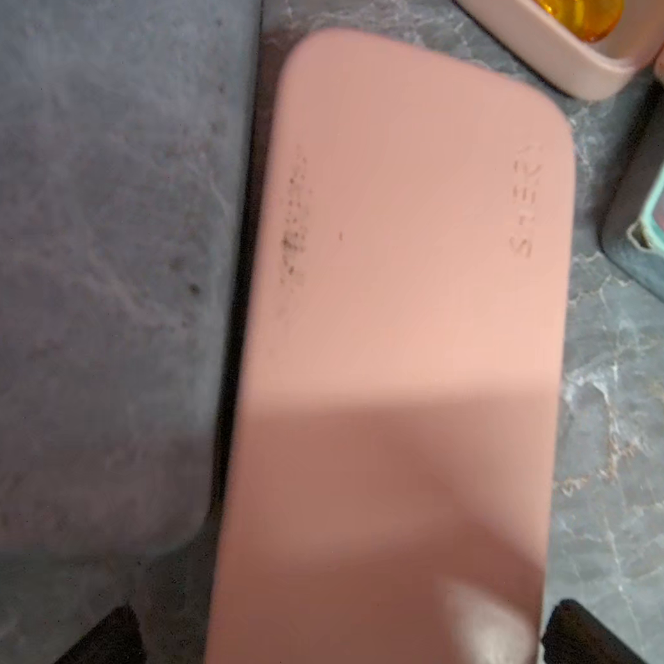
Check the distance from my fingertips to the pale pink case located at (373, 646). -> 14 millimeters
